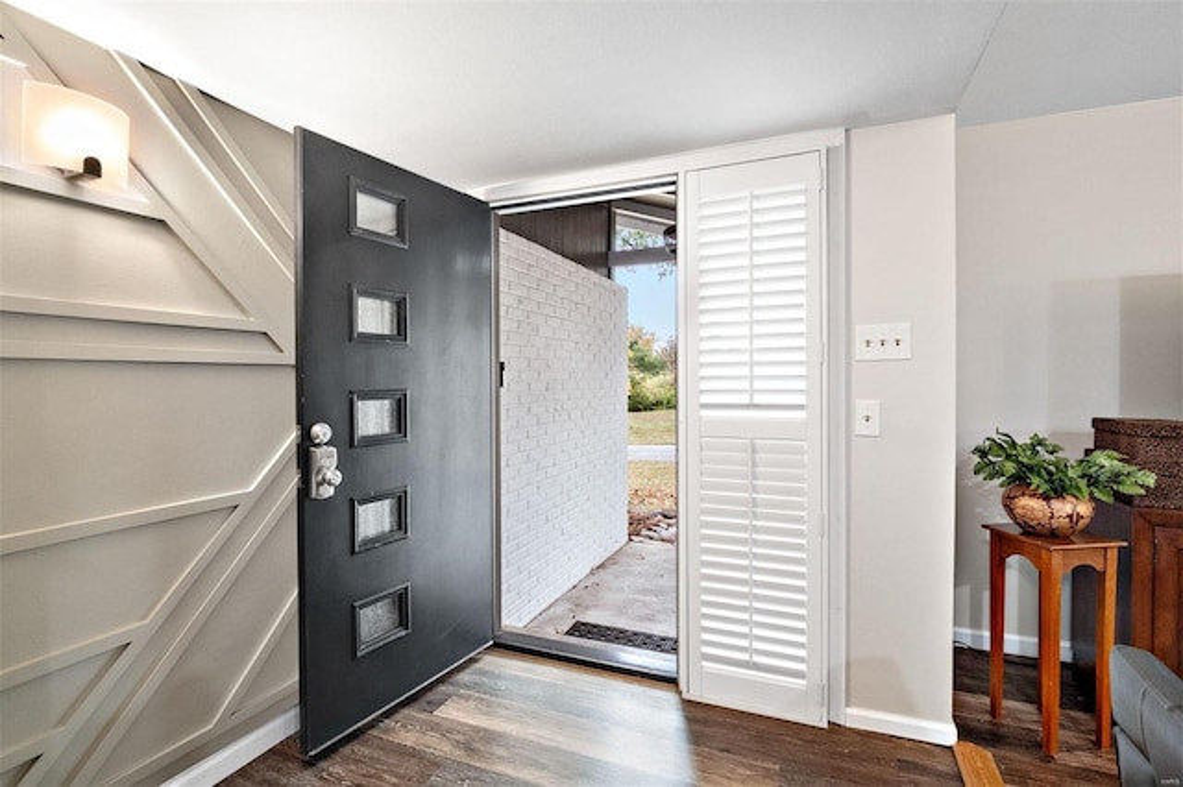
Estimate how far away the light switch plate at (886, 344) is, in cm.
208.2
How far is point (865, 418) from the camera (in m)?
2.115
